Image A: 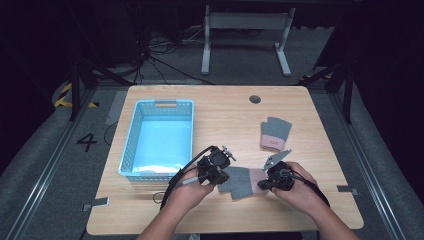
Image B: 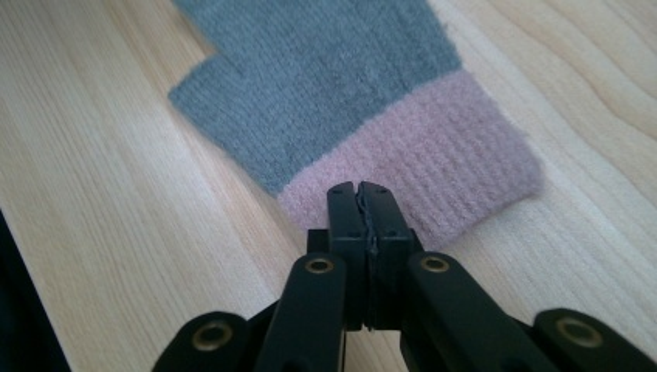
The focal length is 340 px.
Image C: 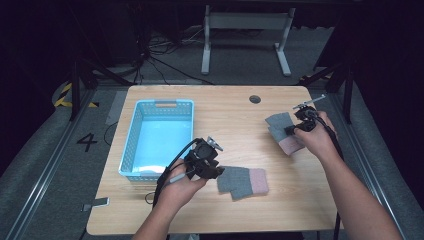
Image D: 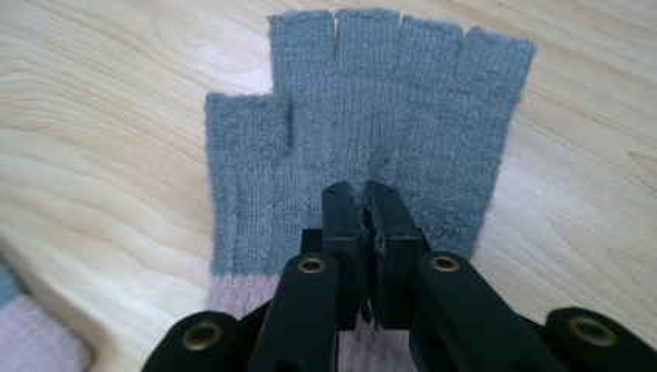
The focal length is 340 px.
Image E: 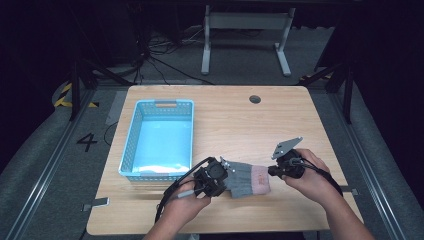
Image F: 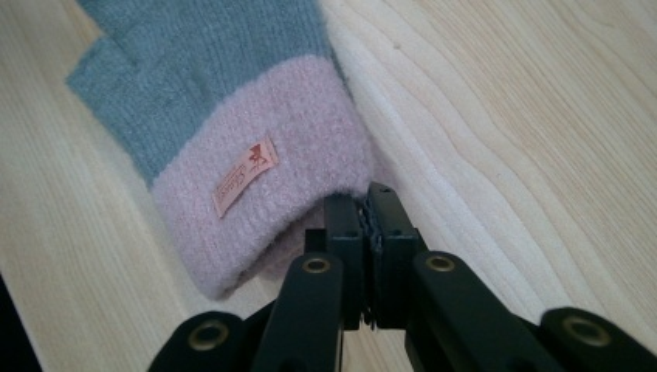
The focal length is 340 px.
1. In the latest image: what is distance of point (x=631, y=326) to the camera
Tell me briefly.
About 16.8 centimeters from the camera.
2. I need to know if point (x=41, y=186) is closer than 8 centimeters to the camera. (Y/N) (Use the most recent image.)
N
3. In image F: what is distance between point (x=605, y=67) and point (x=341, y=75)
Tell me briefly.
15.5 centimeters or so.
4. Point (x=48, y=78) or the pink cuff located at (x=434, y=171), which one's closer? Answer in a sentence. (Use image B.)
The pink cuff located at (x=434, y=171) is closer to the camera.
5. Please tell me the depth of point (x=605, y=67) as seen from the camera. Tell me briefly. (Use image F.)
Roughly 19.5 centimeters from the viewpoint.
